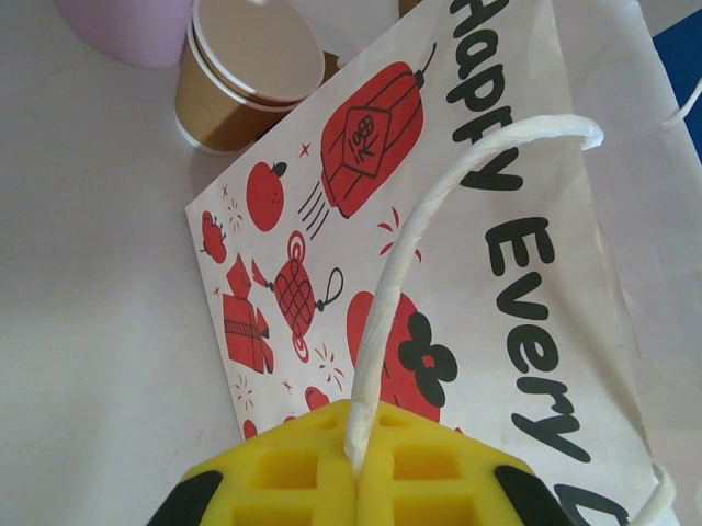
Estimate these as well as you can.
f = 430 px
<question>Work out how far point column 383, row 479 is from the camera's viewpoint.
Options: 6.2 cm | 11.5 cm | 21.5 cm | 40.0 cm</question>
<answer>6.2 cm</answer>
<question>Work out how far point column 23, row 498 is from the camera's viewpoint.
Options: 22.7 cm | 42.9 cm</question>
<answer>22.7 cm</answer>
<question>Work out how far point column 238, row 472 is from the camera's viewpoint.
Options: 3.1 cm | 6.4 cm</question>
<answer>6.4 cm</answer>
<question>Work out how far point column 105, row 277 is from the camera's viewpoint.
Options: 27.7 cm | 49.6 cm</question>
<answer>27.7 cm</answer>
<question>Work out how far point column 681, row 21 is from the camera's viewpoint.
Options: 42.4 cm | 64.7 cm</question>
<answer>64.7 cm</answer>
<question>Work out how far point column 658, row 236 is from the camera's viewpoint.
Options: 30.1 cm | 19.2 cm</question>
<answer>19.2 cm</answer>
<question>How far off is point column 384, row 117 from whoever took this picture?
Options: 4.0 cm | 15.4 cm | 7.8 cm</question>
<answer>15.4 cm</answer>
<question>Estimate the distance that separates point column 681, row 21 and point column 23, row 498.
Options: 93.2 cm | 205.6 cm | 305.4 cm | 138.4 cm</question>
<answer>93.2 cm</answer>
